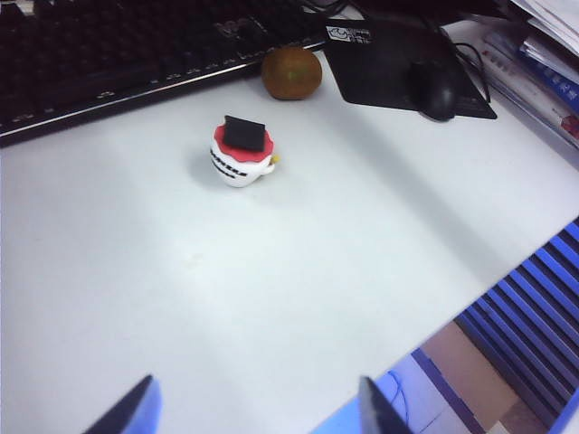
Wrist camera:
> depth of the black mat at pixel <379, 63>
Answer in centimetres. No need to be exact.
60
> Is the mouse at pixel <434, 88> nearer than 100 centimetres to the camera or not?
Yes.
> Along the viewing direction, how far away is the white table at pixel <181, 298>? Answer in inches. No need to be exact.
12
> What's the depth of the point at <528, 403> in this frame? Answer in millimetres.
1147
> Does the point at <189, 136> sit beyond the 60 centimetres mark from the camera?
No.
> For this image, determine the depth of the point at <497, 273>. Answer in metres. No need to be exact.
0.41
